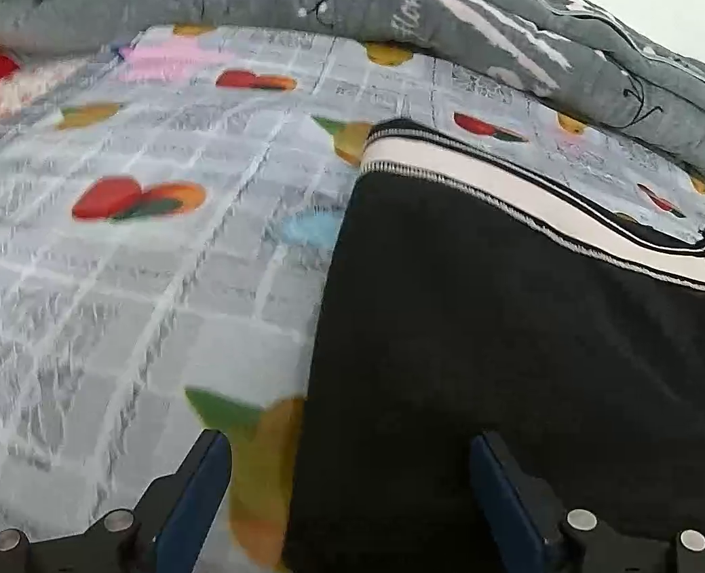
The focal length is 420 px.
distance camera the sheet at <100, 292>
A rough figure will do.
161 mm
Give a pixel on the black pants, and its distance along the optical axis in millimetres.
<561, 373>, 140 mm
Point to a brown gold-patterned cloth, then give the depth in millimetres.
brown gold-patterned cloth not found
